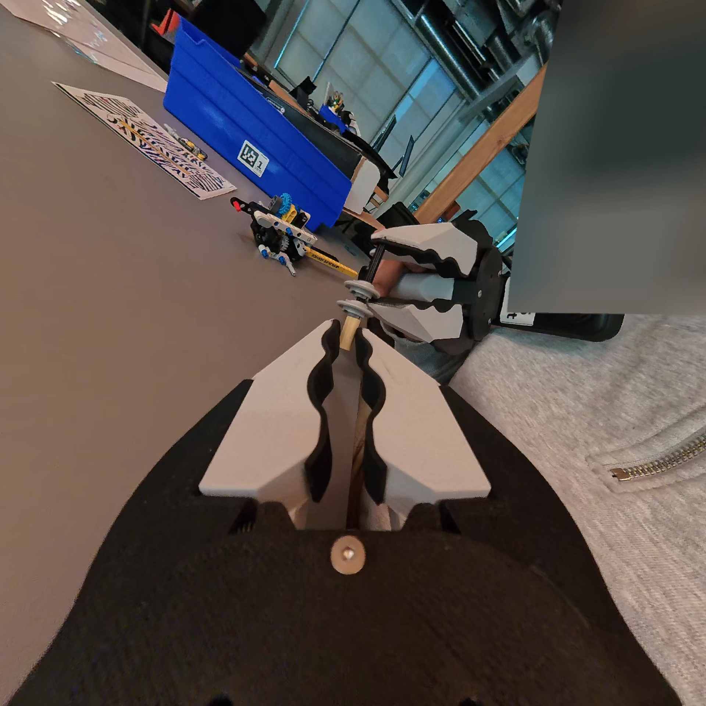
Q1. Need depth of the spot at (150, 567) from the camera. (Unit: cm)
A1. Close to 5.2 centimetres.

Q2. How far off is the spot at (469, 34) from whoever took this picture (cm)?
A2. Maybe 396.3 centimetres.

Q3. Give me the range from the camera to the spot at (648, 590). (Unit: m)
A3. Somewhere near 0.111 metres.

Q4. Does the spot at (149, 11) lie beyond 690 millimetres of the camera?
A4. Yes

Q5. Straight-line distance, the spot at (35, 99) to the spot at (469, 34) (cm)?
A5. About 579.4 centimetres.

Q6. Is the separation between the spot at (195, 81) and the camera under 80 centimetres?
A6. Yes

